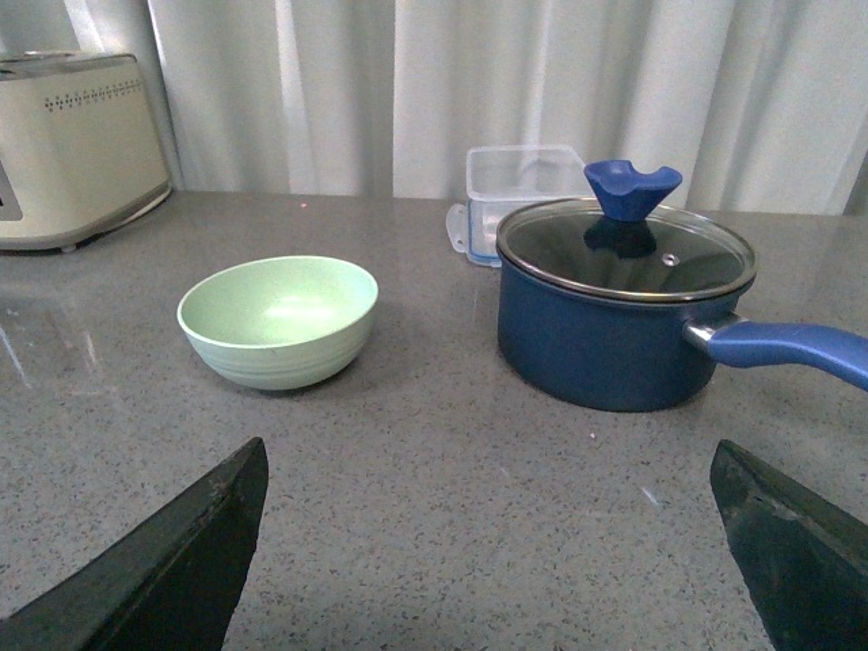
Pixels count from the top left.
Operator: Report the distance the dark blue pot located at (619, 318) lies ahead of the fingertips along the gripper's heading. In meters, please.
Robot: About 0.197 metres.
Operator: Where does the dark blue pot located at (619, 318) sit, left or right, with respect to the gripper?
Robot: Right.
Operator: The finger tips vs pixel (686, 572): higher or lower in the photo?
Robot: Higher.
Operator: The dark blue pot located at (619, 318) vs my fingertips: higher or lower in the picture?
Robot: Higher.
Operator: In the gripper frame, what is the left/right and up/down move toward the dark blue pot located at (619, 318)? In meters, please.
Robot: Right by 0.097 metres and down by 0.078 metres.
